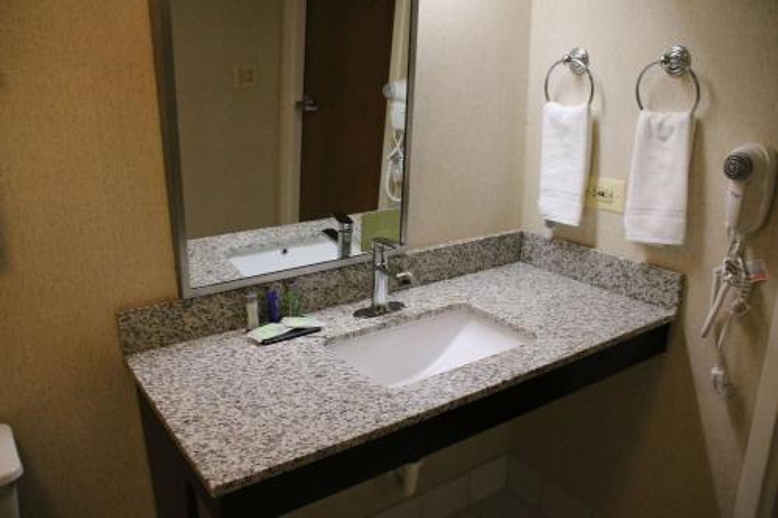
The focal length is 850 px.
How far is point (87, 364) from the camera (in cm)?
194.2
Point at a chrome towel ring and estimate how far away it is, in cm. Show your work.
Pixel: (674, 69)
Opposite edges: (635, 84), (690, 64)
Span in the image = √((690 - 635)² + (84 - 64)²) = 59 px
Real span ≈ 14.6 cm
Distance = focal length · real span / span in the image = 850 · 14.6 / 59 = 210.3 cm
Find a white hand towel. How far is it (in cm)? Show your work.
Pixel: (660, 178)
Opposite edges: (652, 243), (666, 114)
Span in the image = √((666 - 652)² + (243 - 114)²) = 130 px
Real span ≈ 33.5 cm
Distance = focal length · real span / span in the image = 850 · 33.5 / 130 = 219.0 cm
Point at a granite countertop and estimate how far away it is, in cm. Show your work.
Pixel: (347, 408)
Opposite edges: (165, 422), (674, 310)
Span in the image = √((674 - 165)² + (422 - 310)²) = 521 px
Real span ≈ 116.4 cm
Distance = focal length · real span / span in the image = 850 · 116.4 / 521 = 189.9 cm
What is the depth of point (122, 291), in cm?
195.3
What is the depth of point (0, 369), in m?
1.848
